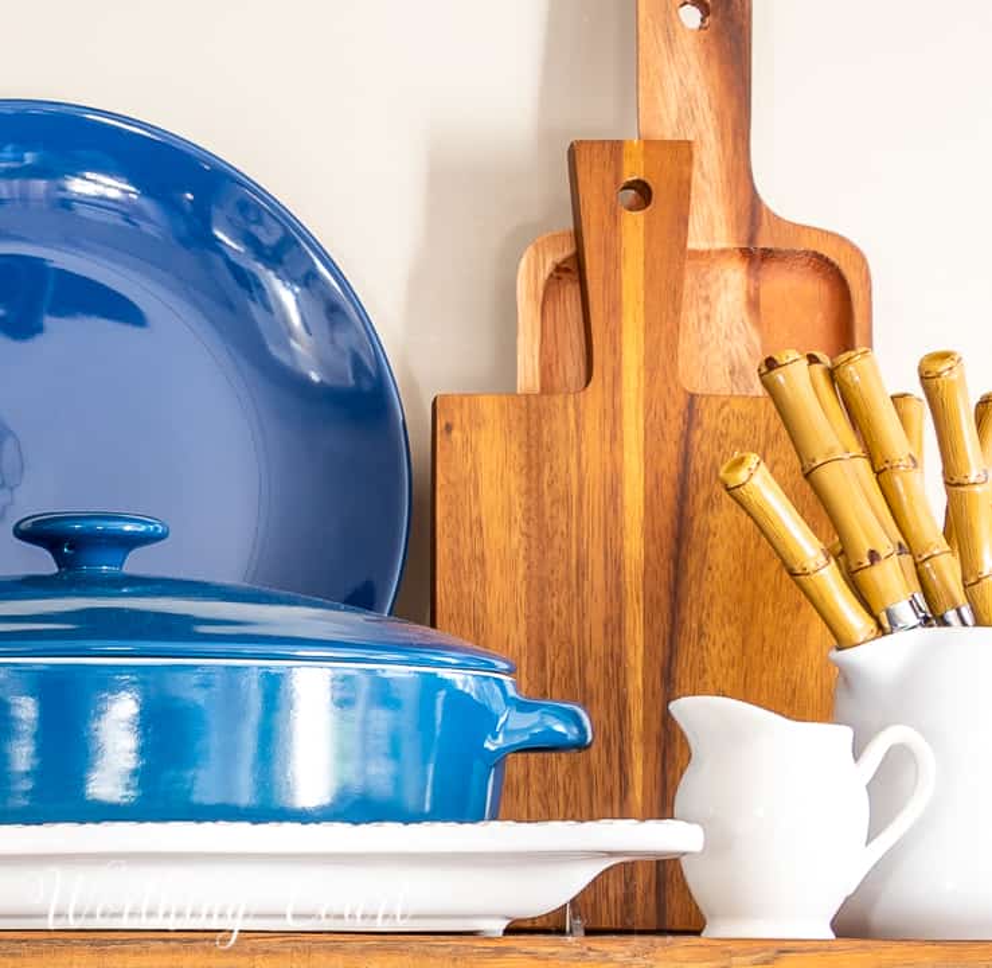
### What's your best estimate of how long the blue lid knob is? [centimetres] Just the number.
5.8

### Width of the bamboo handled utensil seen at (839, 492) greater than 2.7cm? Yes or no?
no

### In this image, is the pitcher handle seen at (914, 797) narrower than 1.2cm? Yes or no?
no

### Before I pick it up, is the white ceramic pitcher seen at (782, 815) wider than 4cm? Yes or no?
yes

